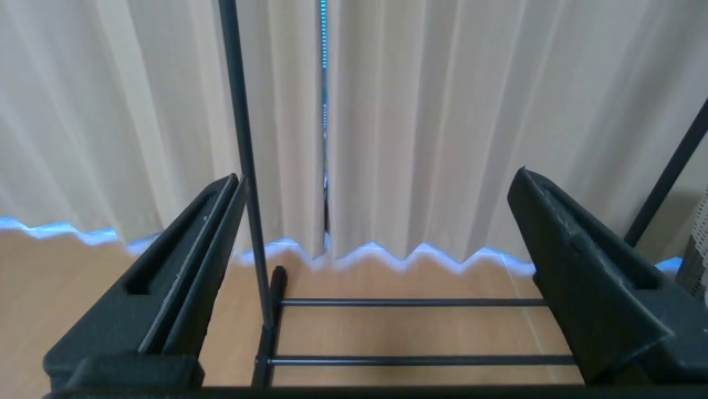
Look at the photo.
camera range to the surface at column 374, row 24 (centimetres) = 73.5
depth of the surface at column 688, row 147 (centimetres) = 58.2
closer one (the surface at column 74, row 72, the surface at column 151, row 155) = surface at column 74, row 72
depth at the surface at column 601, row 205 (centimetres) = 91.8
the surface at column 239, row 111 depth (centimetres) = 54.8
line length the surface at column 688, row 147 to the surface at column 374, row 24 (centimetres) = 58.7
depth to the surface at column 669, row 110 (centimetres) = 76.8
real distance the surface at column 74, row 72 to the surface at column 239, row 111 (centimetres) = 53.7
